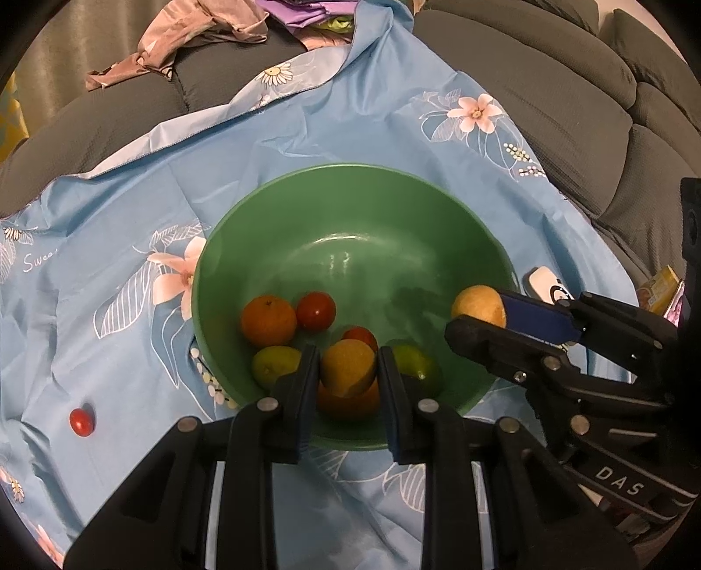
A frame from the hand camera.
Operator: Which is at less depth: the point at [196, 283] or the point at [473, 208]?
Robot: the point at [196, 283]
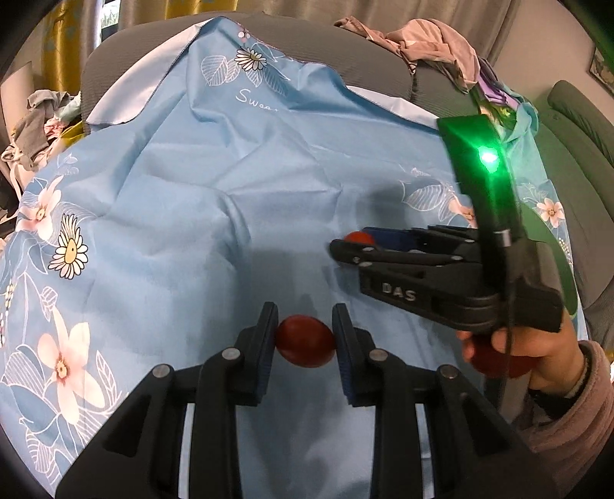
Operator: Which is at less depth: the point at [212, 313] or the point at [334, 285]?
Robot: the point at [212, 313]
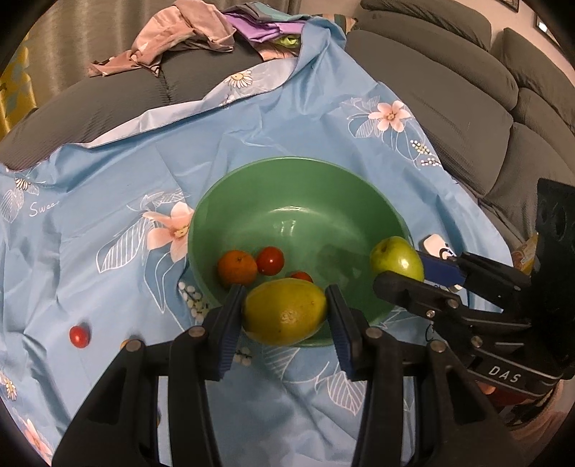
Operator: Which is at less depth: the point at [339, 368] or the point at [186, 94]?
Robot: the point at [339, 368]
